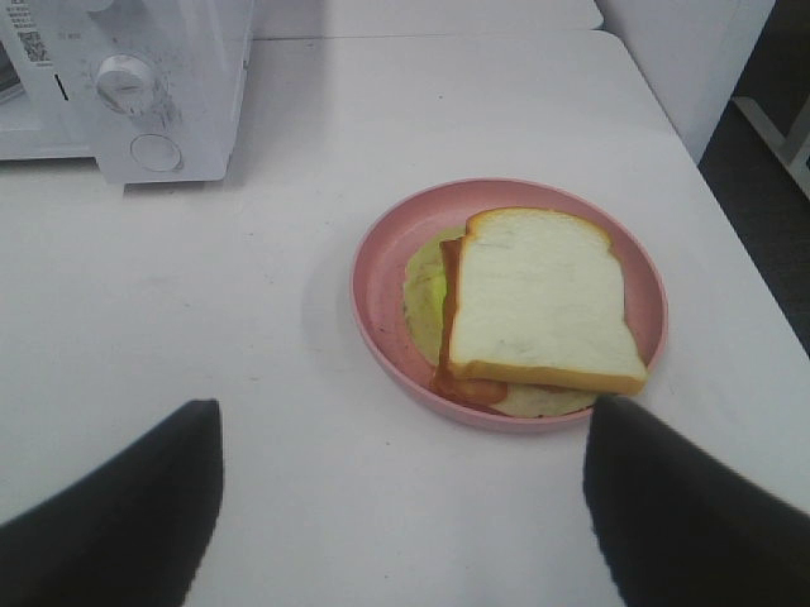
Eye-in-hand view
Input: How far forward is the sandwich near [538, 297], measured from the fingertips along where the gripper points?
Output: Around 25.1 centimetres to go.
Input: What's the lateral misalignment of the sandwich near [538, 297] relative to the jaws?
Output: Looks like 8.7 centimetres to the right.
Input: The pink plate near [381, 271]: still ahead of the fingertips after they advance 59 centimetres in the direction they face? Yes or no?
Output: no
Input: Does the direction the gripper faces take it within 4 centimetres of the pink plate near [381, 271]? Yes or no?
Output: no
